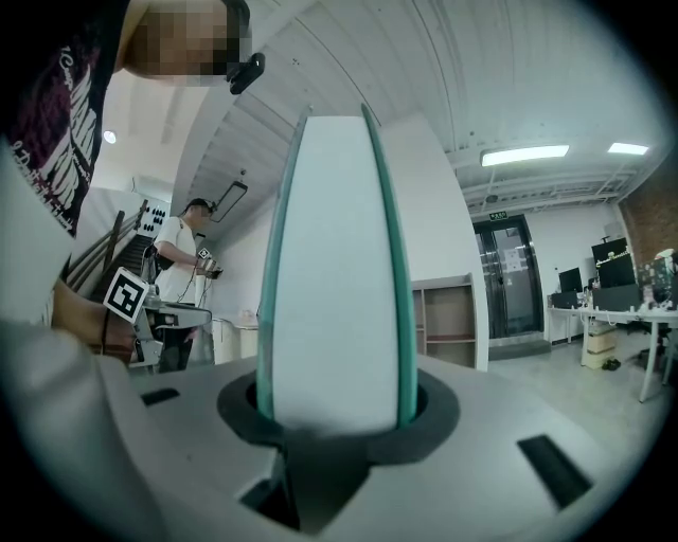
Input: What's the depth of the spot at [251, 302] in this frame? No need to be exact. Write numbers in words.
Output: Seven feet.
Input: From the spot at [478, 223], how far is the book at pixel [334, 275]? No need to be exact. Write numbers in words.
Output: Twelve feet.
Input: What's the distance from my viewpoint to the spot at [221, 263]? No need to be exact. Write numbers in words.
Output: Ten feet.
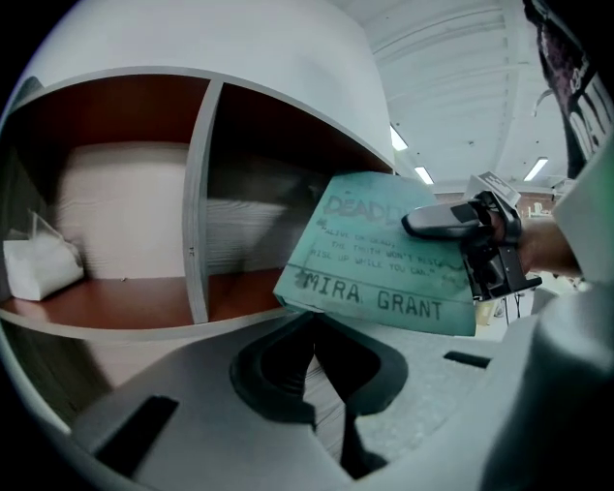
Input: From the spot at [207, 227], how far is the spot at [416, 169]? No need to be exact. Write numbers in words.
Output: Twelve feet.
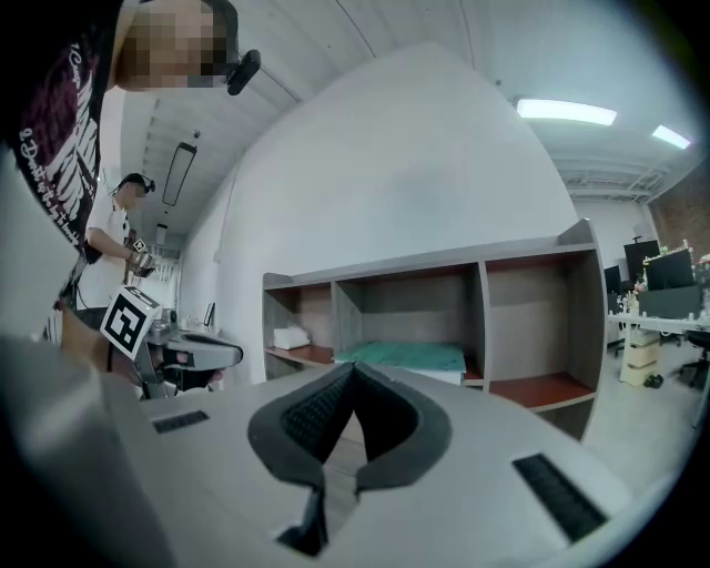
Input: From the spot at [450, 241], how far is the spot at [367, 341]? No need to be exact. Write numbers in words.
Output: One foot.
